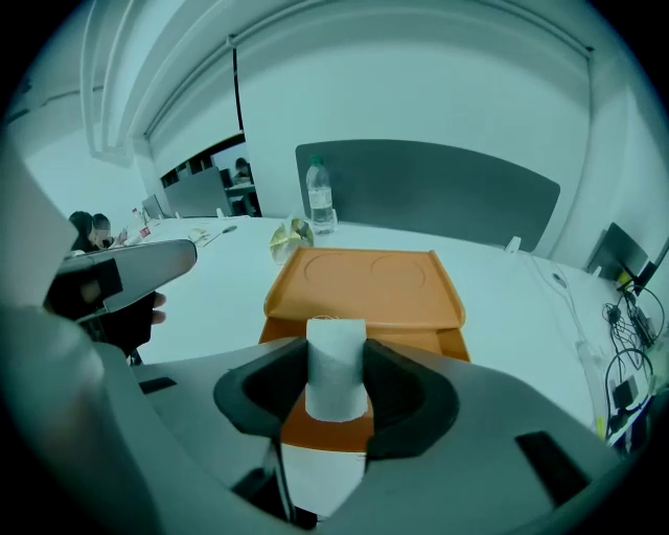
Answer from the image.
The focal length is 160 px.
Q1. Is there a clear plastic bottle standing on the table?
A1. Yes, a clear bottle is standing near the back of the table.

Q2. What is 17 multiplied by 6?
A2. It is 102.

Q3. Which is nearer in depth, point x=445, y=258 or the upright white cylinder at x=335, y=378?
A3. upright white cylinder at x=335, y=378

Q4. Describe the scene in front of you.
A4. Your black gripper fingers are holding a white cylindrical object in front of an open orange box on a white table. A clear bottle and a shiny crinkled item stand behind the box, near a dark grey divider panel. There are cables and a dark screen on the right, and people can be seen in the background on the left.

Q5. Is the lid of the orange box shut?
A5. No, the orange box is open.

